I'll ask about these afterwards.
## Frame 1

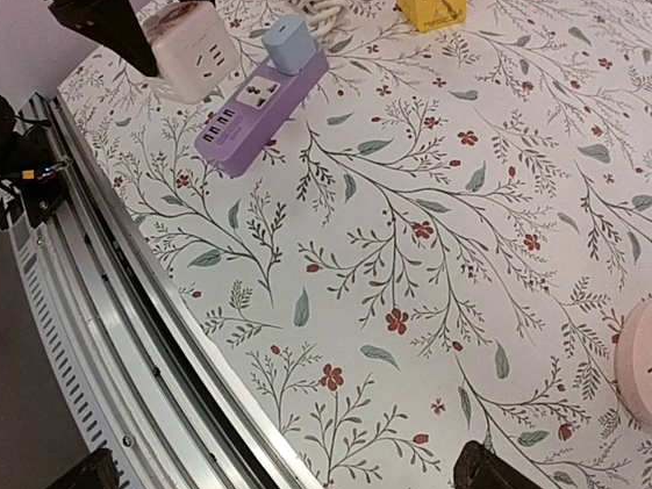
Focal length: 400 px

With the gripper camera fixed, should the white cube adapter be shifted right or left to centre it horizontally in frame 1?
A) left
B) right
B
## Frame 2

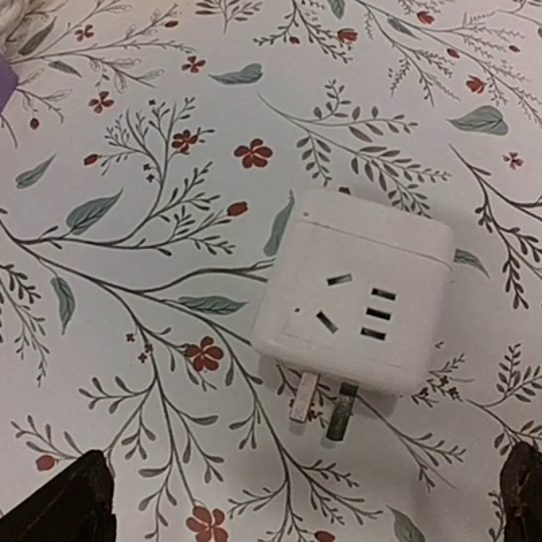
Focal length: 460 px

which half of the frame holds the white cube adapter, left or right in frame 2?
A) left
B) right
B
